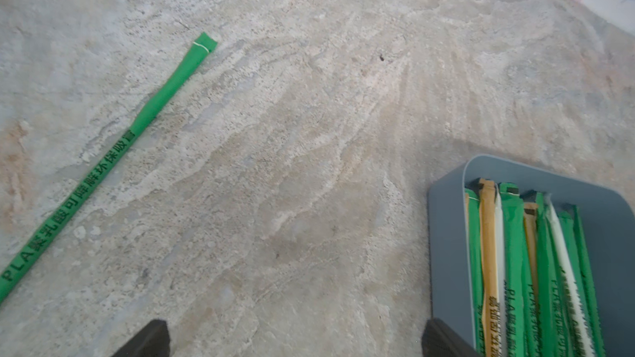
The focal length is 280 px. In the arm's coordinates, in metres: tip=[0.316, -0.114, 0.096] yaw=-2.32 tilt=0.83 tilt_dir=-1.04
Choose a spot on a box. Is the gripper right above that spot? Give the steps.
Box: pixel (444, 228)
Where the gripper would land: (258, 302)
Gap right in the image ≈ 0.125 m
Gap up in the image ≈ 0.043 m
Image right, in the arm's axes = (cos(yaw), sin(yaw)) = (cos(-2.32), sin(-2.32)) = (-0.681, -0.732)
Image up, in the arm's axes = (-sin(yaw), cos(yaw)) = (0.732, -0.681)
Move = gap right × image right + gap up × image up = 0.125 × (-0.681, -0.732) + 0.043 × (0.732, -0.681) = (-0.054, -0.121) m
Goal = tip + move = (0.316, -0.114) + (-0.054, -0.121) = (0.262, -0.235) m
Length of the move = √((-0.054)² + (-0.121)²) = 0.133 m
Lined up (within 0.02 m)? 0.133 ≥ 0.02, so no
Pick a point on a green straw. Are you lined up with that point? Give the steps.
Green straw: pixel (89, 180)
Where the gripper would land: (258, 302)
Gap right in the image ≈ -0.098 m
Gap up in the image ≈ 0.062 m
Image right, in the arm's axes = (cos(yaw), sin(yaw)) = (cos(-2.32), sin(-2.32)) = (-0.681, -0.732)
Image up, in the arm's axes = (-sin(yaw), cos(yaw)) = (0.732, -0.681)
Move = gap right × image right + gap up × image up = -0.098 × (-0.681, -0.732) + 0.062 × (0.732, -0.681) = (0.112, 0.030) m
Goal = tip + move = (0.316, -0.114) + (0.112, 0.030) = (0.428, -0.084) m
Length of the move = √(0.112² + 0.030²) = 0.116 m
Lined up (within 0.02 m)? 0.116 ≥ 0.02, so no
